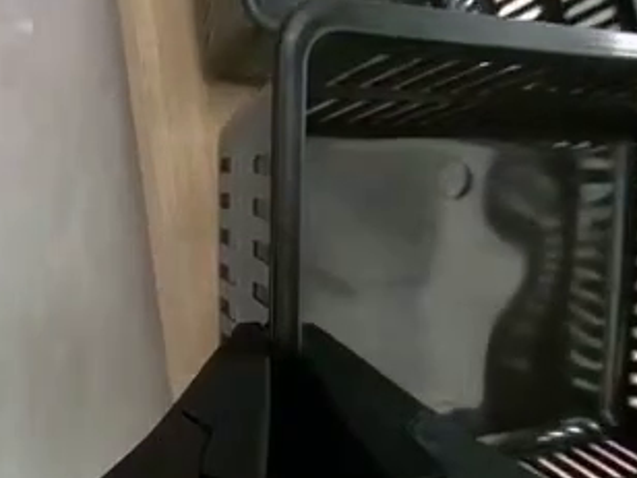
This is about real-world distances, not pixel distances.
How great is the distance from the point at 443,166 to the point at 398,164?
0.047 ft

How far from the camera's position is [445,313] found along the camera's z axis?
187 millimetres

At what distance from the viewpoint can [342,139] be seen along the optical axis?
0.17 m

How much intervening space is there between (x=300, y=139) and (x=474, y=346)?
0.378ft

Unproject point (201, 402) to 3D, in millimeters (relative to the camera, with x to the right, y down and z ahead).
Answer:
(-13, 19, 75)

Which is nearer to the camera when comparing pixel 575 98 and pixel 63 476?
pixel 575 98

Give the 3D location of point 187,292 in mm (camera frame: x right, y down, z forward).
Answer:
(-36, 15, 180)

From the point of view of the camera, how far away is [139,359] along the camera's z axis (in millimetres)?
211

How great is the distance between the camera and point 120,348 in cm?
20.9

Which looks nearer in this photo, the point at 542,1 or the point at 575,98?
the point at 575,98

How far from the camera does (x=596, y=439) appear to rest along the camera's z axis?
8.14 inches

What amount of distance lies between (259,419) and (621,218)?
17.2 cm

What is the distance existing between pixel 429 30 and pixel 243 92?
10.3 cm

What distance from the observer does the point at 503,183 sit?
0.642 feet

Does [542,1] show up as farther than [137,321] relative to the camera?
Yes

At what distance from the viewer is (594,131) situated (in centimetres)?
19.2

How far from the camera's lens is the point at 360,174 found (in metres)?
0.17

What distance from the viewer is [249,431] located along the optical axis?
0.228ft

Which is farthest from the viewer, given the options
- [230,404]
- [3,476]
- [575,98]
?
[3,476]

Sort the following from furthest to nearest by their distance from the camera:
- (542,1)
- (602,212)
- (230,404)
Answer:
1. (542,1)
2. (602,212)
3. (230,404)

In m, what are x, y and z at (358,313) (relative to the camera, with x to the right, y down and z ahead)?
(0.010, 0.019, 0.175)

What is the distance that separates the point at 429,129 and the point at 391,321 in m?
0.05
